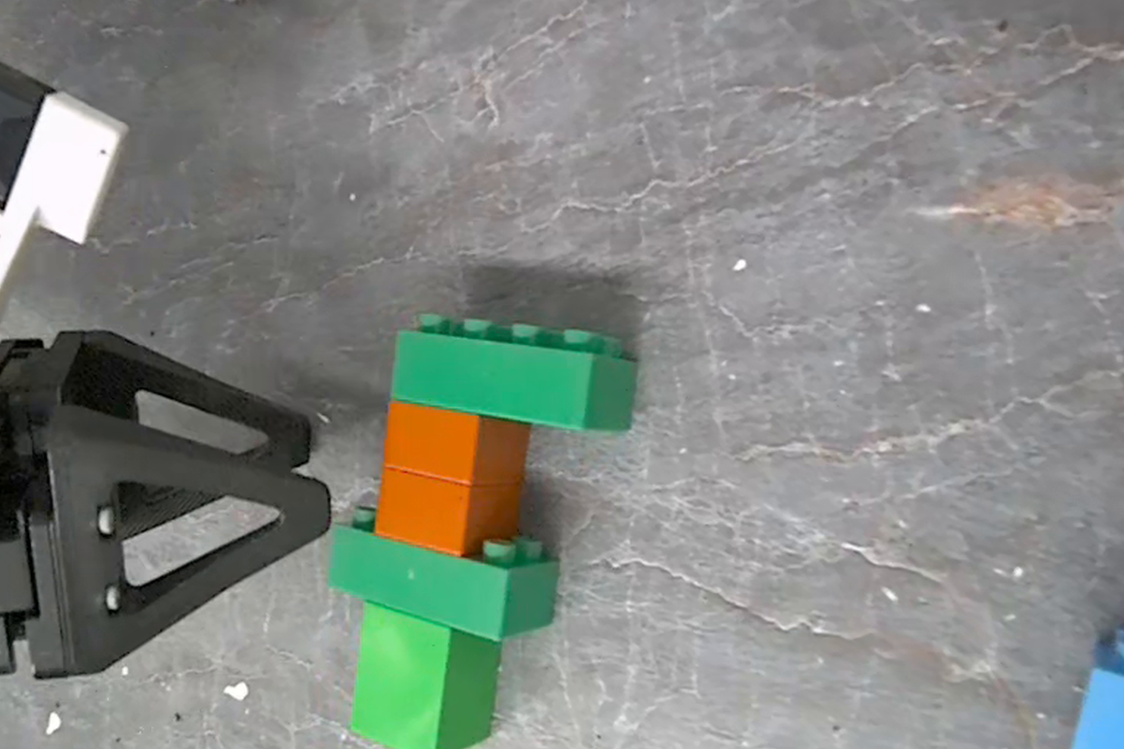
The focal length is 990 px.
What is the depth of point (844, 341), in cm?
25.1
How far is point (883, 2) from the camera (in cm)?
24.5
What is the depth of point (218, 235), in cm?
37.6
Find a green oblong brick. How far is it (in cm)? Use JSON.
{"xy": [490, 599], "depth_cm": 27.3}
